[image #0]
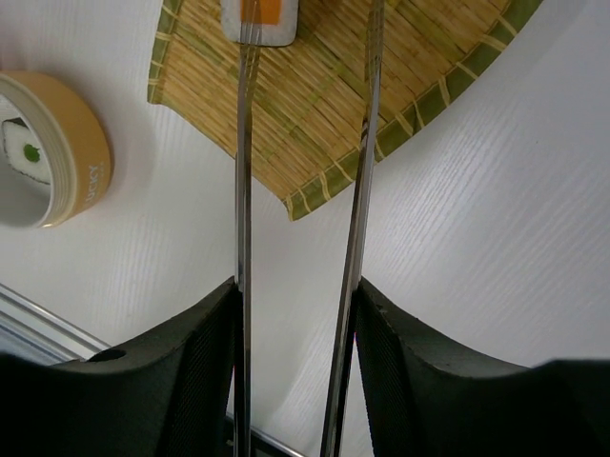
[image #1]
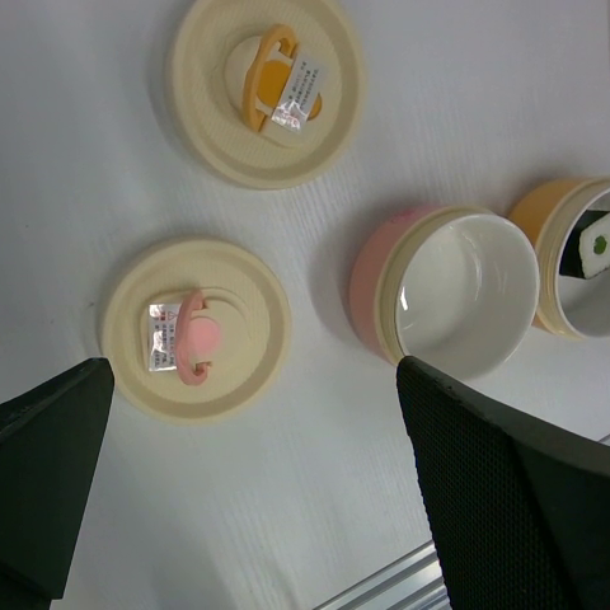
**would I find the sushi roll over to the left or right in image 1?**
Right.

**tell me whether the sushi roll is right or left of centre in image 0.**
Left.

